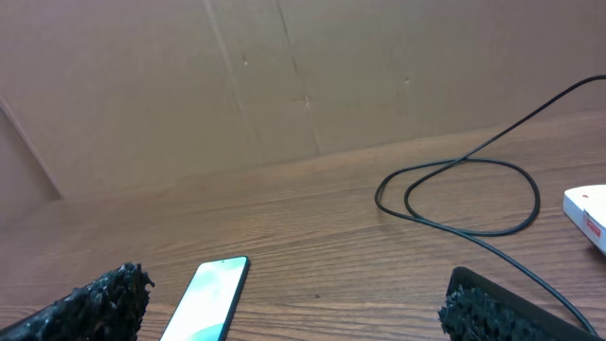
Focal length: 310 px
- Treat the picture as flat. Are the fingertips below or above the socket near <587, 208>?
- In the picture, the fingertips are below the socket near <587, 208>.
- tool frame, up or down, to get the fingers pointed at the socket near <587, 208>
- Move down.
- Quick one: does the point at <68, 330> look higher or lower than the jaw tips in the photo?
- The point at <68, 330> is lower in the photo.
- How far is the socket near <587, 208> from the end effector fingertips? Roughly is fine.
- Distance is 13 in.
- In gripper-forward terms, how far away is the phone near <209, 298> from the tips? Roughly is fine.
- 7 in in the pointing direction.
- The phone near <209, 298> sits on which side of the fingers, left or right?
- Left, judging by the image.
